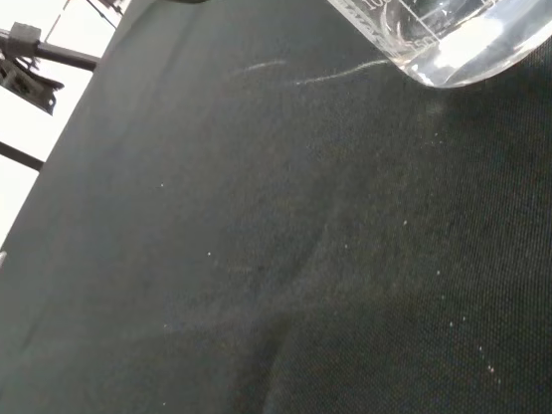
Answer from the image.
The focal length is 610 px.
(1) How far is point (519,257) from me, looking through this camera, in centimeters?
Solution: 12.5 cm.
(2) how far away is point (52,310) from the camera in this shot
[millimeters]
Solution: 354 mm.
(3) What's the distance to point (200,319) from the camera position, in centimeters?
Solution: 21.5 cm.
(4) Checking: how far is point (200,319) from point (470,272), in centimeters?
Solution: 11.1 cm.
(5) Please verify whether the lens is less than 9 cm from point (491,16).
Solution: No.
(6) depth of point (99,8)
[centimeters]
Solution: 494.2 cm.
